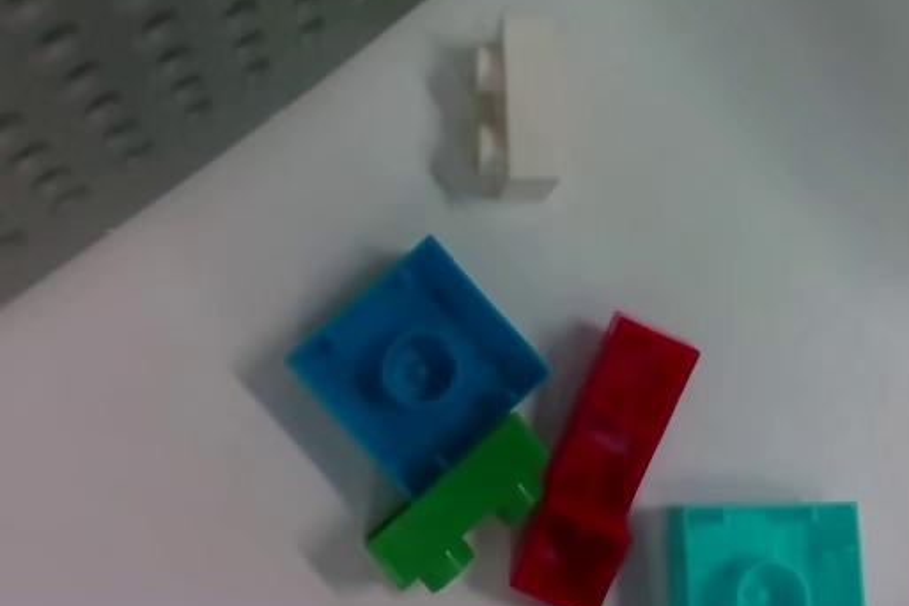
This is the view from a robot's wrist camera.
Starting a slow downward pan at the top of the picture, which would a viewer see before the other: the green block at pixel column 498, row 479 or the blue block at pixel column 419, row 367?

the blue block

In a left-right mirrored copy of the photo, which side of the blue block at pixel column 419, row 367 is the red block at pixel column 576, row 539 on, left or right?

left

